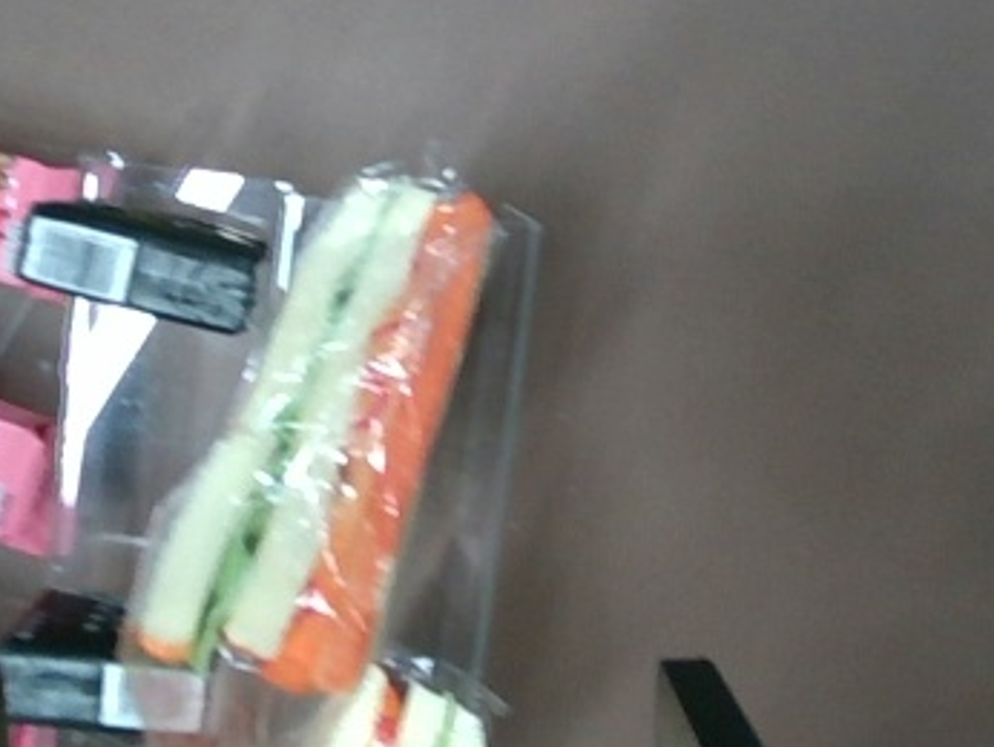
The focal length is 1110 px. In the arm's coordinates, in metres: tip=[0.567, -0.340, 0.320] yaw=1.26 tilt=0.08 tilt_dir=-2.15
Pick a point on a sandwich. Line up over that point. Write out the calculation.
Sandwich: at (280, 535)
Spot straight below the gripper: (413, 459)
Offset right in the image ≈ -0.027 m
Offset up in the image ≈ -0.010 m
Image right, in the arm's axes = (cos(yaw), sin(yaw)) = (cos(1.26), sin(1.26)) = (0.306, 0.952)
Image up, in the arm's axes = (-sin(yaw), cos(yaw)) = (-0.952, 0.306)
Move = offset right × image right + offset up × image up = -0.027 × (0.306, 0.952) + (-0.010) × (-0.952, 0.306) = (0.001, -0.029) m
Goal = tip + move = (0.567, -0.340) + (0.001, -0.029) = (0.568, -0.369) m
Distance to move = √(0.001² + (-0.029)²) = 0.029 m
Lined up before the move (within 0.02 m)? 0.029 ≥ 0.02, so no
